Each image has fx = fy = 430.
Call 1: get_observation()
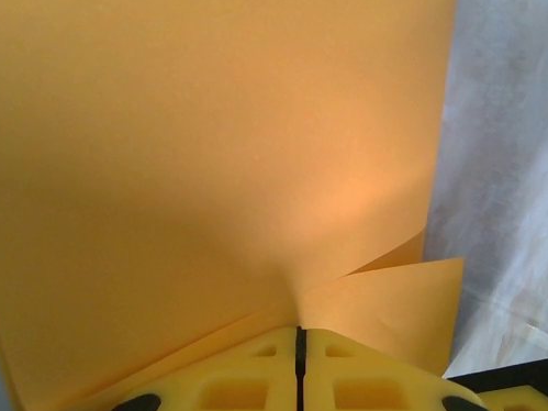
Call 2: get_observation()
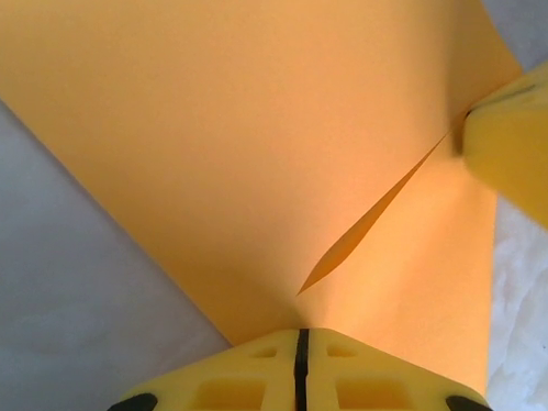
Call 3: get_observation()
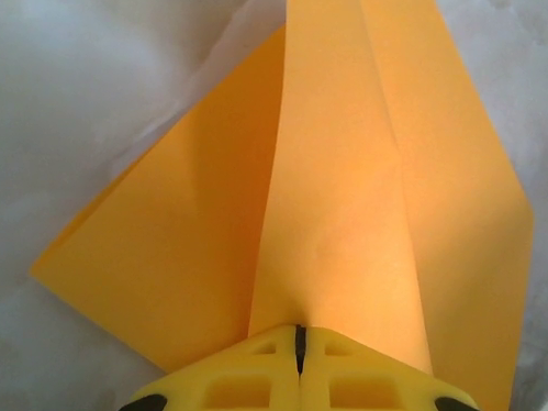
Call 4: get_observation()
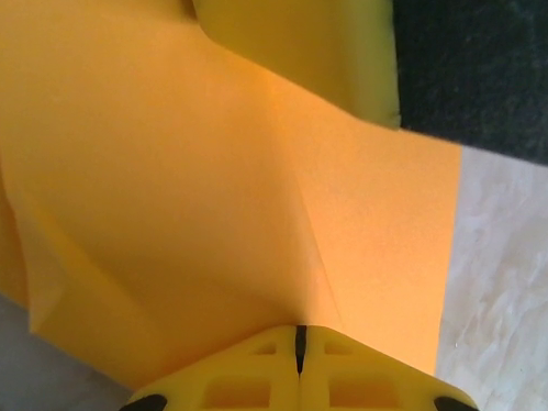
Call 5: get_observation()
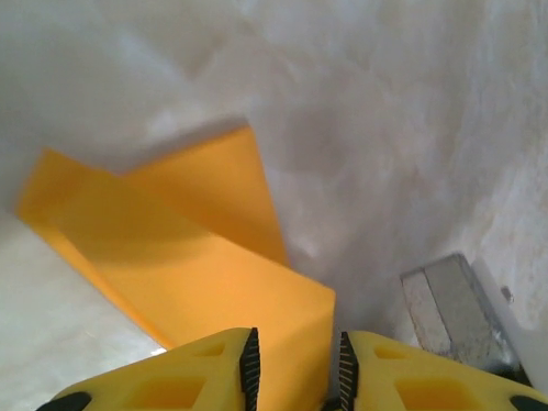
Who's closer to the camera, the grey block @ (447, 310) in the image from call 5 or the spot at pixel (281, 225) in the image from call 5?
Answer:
The grey block @ (447, 310) in the image from call 5.
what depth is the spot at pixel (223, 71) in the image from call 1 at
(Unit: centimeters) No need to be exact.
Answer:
7 centimeters.
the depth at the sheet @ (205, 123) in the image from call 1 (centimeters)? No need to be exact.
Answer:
7 centimeters.
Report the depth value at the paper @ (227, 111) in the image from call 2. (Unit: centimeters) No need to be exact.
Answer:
8 centimeters.
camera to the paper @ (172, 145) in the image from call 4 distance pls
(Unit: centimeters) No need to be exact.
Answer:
7 centimeters.
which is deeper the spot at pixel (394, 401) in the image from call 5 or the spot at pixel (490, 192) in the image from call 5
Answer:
The spot at pixel (490, 192) in the image from call 5.
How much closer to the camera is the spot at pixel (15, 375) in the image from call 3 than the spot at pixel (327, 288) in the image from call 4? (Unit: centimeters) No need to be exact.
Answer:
3 centimeters.
